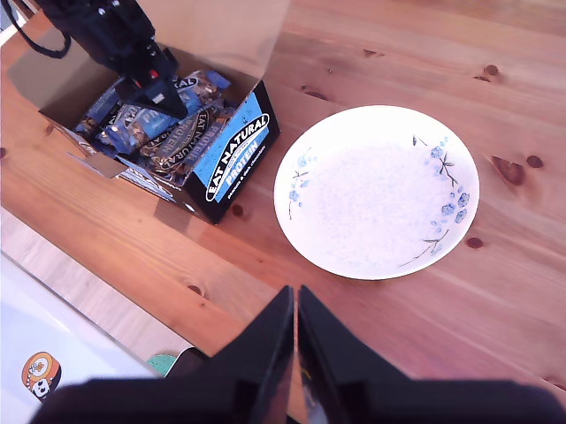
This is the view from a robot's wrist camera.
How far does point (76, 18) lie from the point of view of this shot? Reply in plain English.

Point (76, 18) appears at a camera distance of 0.311 m.

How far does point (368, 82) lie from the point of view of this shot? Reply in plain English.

Point (368, 82) appears at a camera distance of 0.496 m.

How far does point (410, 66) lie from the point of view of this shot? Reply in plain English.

Point (410, 66) appears at a camera distance of 0.494 m.

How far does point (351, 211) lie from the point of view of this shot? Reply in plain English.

Point (351, 211) appears at a camera distance of 0.412 m.

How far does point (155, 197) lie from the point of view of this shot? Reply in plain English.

Point (155, 197) appears at a camera distance of 0.484 m.

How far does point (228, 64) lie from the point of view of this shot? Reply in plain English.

Point (228, 64) appears at a camera distance of 0.428 m.

